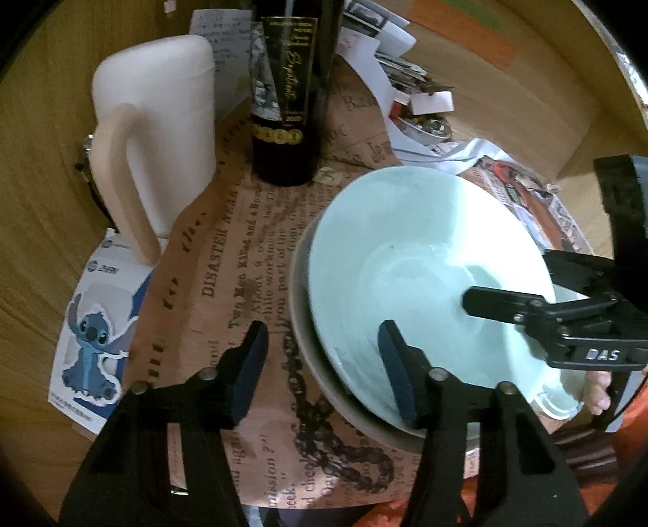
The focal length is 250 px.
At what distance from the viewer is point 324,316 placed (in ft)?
0.307

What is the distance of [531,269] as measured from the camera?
0.123 m

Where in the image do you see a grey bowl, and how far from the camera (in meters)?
[316, 359], 0.087 meters

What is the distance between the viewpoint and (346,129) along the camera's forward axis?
231mm

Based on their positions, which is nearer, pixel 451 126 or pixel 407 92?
pixel 407 92

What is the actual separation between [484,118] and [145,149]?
20.56 inches

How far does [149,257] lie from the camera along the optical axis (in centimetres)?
12.0

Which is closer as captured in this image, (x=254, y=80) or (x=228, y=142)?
(x=254, y=80)

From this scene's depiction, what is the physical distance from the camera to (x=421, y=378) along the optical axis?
2.91 inches

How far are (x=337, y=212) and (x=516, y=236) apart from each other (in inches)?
4.80

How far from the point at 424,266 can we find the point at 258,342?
110 mm

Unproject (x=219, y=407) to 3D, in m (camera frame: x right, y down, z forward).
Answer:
(-0.033, 0.046, 0.064)

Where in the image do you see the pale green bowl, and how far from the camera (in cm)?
[425,276], 14.8 cm

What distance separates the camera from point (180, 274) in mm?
146

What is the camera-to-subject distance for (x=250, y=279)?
6.68 inches

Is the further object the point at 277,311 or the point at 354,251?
the point at 277,311

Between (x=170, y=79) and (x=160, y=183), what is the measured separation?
66 mm

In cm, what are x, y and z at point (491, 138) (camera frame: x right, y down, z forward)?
(34.4, -25.2, 38.1)

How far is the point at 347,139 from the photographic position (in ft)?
0.777
